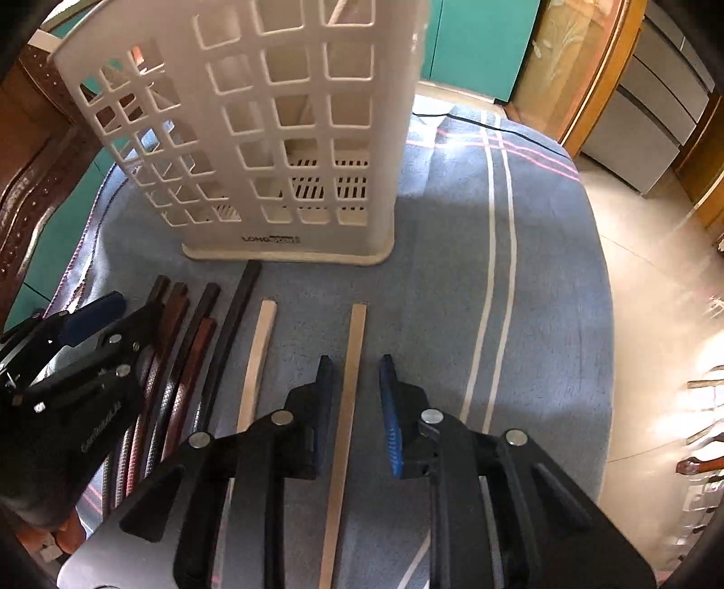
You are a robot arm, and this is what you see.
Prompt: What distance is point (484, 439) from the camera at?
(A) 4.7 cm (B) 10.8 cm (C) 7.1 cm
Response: (C) 7.1 cm

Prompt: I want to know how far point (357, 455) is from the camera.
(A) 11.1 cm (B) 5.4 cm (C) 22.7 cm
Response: (A) 11.1 cm

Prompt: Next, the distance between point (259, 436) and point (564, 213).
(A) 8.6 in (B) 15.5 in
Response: (A) 8.6 in

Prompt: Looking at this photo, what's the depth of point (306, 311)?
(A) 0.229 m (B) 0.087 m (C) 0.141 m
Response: (C) 0.141 m

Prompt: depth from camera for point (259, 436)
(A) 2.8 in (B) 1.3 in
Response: (A) 2.8 in

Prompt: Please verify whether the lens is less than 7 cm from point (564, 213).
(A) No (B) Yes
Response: (A) No

